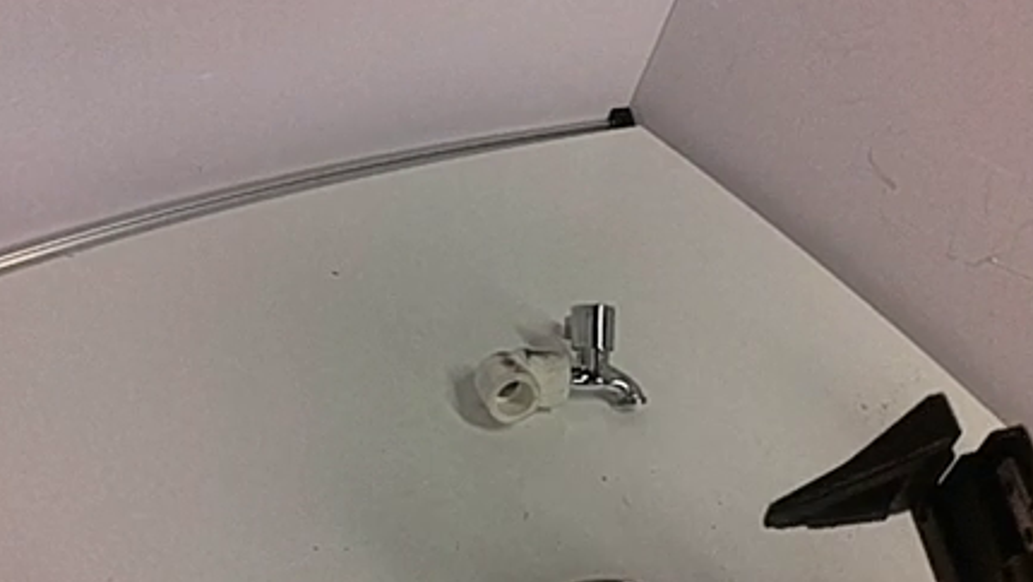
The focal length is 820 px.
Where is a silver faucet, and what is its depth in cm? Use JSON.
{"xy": [589, 325], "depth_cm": 52.6}
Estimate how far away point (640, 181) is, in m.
0.797
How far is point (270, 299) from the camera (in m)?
0.515
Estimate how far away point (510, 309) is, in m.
0.589
